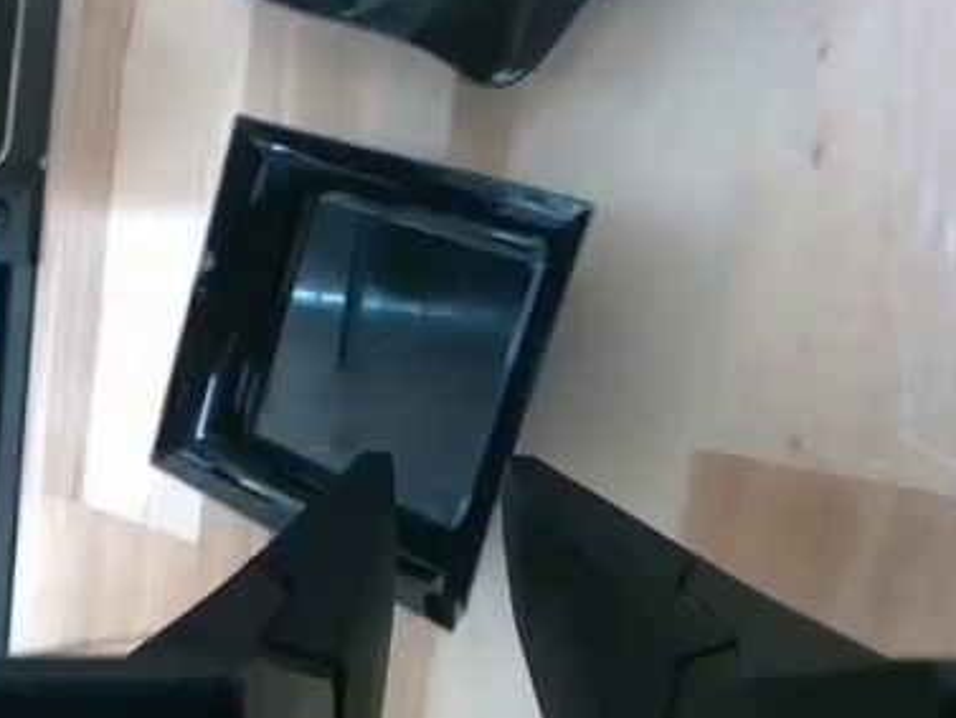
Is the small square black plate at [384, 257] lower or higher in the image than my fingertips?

The small square black plate at [384, 257] is higher in the image.

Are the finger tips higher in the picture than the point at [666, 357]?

No.

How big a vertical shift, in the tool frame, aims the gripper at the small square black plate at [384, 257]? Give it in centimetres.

Moving 2.3 cm up aligns it.

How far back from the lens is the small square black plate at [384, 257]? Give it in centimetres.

That's 13.2 cm.

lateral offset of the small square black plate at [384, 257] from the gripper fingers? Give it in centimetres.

I'd say 0.9 cm to the left.

